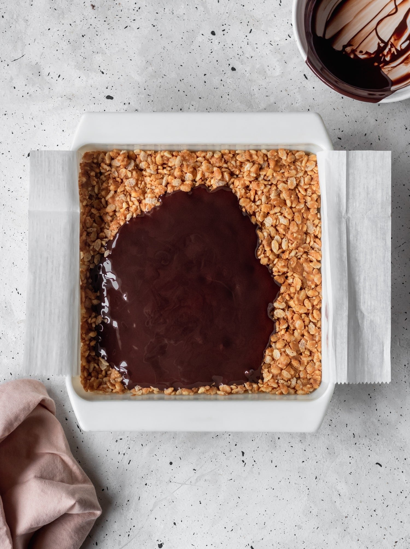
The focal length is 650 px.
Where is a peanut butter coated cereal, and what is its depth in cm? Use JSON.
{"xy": [278, 247], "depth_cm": 56.0}
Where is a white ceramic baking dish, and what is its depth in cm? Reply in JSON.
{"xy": [205, 404], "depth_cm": 54.2}
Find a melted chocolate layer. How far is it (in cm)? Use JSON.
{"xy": [185, 296], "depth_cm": 55.3}
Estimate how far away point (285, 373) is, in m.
0.56
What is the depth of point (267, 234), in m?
0.56
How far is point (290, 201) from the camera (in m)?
0.56
